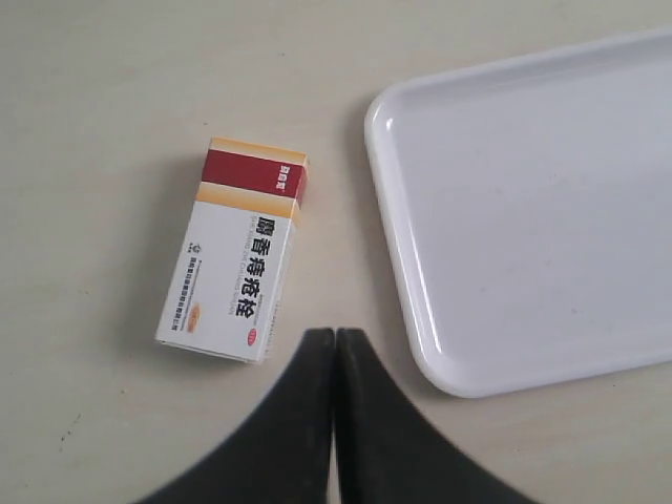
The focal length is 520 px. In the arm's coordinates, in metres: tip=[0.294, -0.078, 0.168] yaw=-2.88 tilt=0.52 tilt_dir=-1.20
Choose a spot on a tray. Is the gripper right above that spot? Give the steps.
Tray: at (521, 168)
Spot straight below the gripper: (356, 333)
Gap right in the picture: about 0.103 m
Gap up in the picture: about 0.102 m
Picture right, in the arm's axes = (cos(yaw), sin(yaw)) = (cos(-2.88), sin(-2.88)) = (-0.966, -0.259)
Picture up, in the arm's axes = (-sin(yaw), cos(yaw)) = (0.259, -0.966)
Move = gap right * picture right + gap up * picture up = 0.103 * (-0.966, -0.259) + 0.102 * (0.259, -0.966) = (-0.073, -0.125) m
Target = tip + move = (0.294, -0.078) + (-0.073, -0.125) = (0.221, -0.203) m
Distance to move = sqrt((-0.073)^2 + (-0.125)^2) = 0.145 m
Lined up (within 0.02 m)? 0.145 >= 0.02, so no
